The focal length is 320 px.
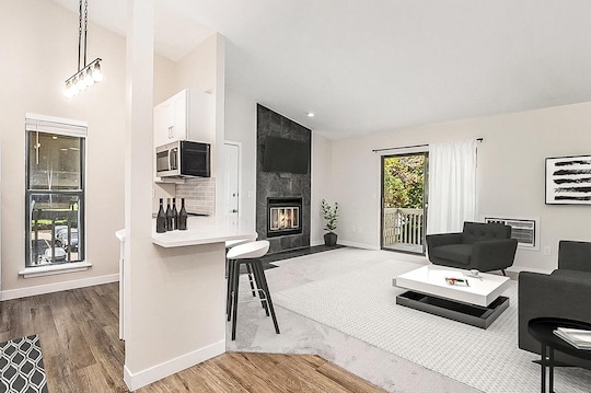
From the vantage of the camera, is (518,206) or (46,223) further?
(518,206)

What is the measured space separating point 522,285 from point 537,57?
2.64 m

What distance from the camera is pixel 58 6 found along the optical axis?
3.92m

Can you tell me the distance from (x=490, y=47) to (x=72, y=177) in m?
5.14

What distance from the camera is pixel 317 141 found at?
7337mm

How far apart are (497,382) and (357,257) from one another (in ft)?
12.8

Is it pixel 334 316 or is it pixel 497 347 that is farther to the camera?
pixel 334 316

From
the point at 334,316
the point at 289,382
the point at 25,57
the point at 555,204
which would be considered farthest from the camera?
the point at 555,204

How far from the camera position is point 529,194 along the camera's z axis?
15.7 feet

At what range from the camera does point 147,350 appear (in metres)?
2.07

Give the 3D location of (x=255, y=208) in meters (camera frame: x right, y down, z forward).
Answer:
(-0.75, 0.23, 6.10)

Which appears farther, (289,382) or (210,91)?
(210,91)

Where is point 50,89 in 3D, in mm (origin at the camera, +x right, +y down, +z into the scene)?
(-2926, -1282, 3879)

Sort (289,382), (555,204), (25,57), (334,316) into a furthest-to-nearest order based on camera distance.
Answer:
(555,204) > (25,57) > (334,316) > (289,382)

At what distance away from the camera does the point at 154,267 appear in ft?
6.86

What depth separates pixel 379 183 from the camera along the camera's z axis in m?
6.71

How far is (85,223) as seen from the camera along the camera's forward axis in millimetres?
4196

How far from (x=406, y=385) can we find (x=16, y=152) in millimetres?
4556

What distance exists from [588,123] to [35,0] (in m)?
7.08

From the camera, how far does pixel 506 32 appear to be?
122 inches

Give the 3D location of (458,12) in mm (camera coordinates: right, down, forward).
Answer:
(1488, -1681, 2955)

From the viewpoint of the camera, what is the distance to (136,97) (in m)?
2.03

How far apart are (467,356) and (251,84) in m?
4.65
